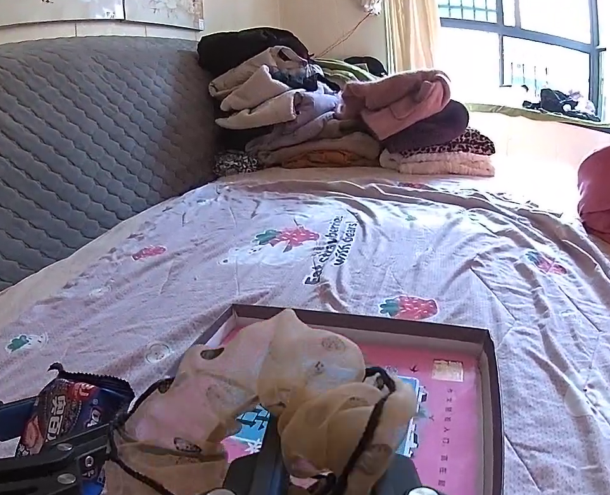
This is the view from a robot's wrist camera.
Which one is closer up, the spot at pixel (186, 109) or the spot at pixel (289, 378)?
the spot at pixel (289, 378)
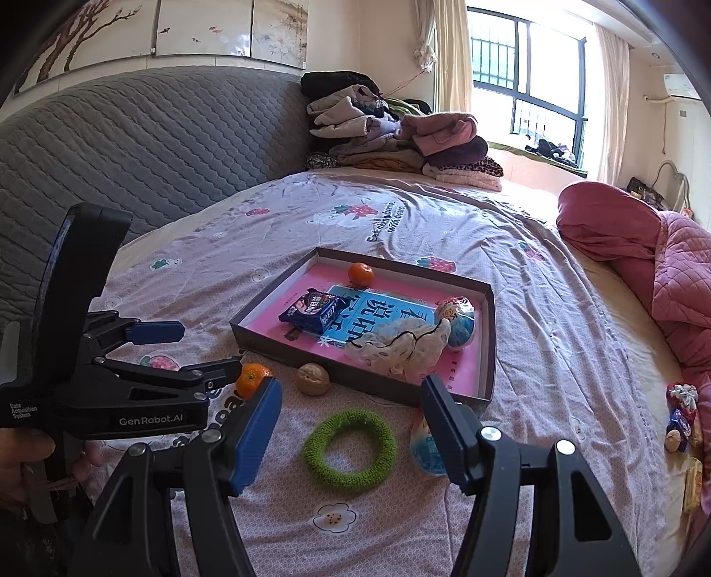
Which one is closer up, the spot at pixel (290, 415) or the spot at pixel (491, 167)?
the spot at pixel (290, 415)
